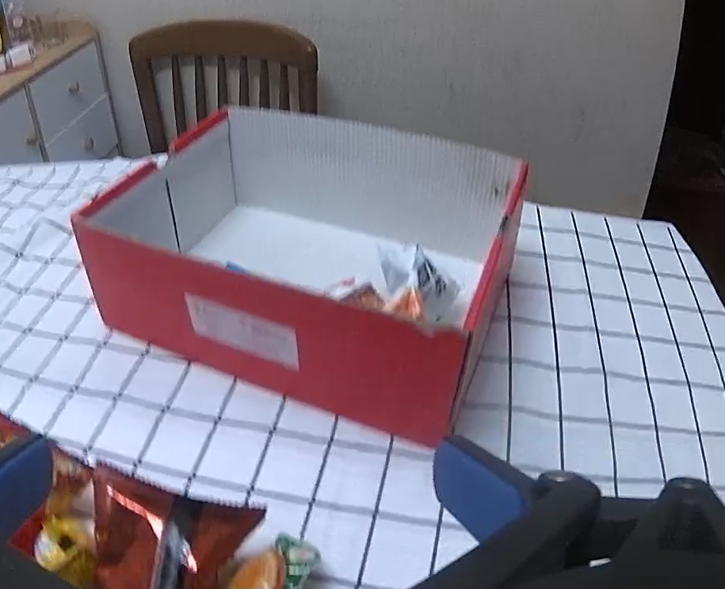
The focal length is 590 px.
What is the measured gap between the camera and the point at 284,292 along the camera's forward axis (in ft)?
1.056

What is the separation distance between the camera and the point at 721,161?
241.4 cm

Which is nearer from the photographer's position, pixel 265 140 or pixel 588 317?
pixel 588 317

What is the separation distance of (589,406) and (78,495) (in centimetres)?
34.1

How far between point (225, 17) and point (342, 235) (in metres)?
0.831

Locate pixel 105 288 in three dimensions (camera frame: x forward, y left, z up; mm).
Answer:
(404, 187, 5)

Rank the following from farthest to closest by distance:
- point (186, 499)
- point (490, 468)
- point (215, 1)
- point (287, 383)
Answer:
point (215, 1) → point (287, 383) → point (186, 499) → point (490, 468)

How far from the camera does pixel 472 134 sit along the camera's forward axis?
1.259 m

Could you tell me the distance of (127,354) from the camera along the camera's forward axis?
420mm

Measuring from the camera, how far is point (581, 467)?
1.170 feet

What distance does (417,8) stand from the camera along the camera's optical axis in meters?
1.093

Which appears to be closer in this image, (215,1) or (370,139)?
(370,139)

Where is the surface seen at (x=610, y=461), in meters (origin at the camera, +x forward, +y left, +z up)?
(0.360, -0.170, -0.109)

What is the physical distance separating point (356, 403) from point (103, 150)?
44.50 inches

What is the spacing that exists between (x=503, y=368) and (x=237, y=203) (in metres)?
0.313

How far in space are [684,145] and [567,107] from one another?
5.835 ft

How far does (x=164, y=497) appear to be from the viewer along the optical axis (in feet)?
0.849

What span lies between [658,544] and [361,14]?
1202 mm

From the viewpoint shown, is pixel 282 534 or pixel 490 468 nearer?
pixel 490 468

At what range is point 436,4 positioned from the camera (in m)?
1.084

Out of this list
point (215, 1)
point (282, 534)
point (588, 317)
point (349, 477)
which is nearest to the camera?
point (282, 534)

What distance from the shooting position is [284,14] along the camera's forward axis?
112.1 cm

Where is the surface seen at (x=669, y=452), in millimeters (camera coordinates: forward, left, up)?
(365, -221, -107)
